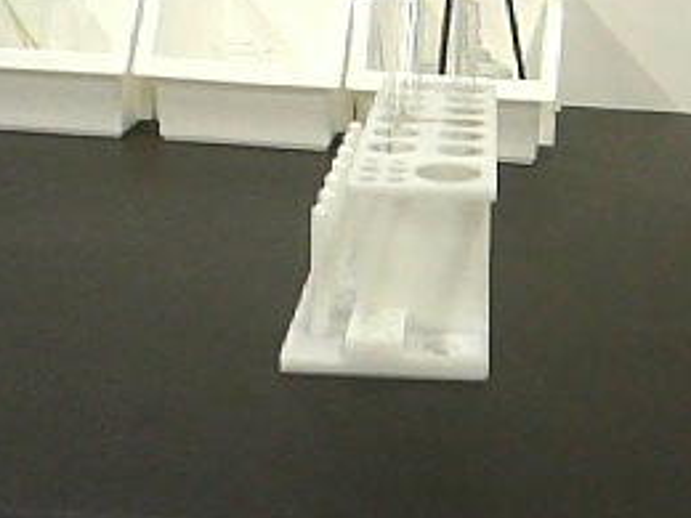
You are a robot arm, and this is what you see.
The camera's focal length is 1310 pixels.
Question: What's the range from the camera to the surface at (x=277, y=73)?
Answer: Approximately 97.1 cm.

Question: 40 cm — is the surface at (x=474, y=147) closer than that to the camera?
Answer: No.

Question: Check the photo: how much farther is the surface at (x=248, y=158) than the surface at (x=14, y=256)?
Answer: Approximately 20.8 cm.

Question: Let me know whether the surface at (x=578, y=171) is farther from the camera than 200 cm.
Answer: No.

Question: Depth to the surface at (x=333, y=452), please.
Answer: Approximately 54.6 cm.

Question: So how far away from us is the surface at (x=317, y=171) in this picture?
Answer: Approximately 94.5 cm.

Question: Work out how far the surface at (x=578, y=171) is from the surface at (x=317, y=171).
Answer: Approximately 19.3 cm.

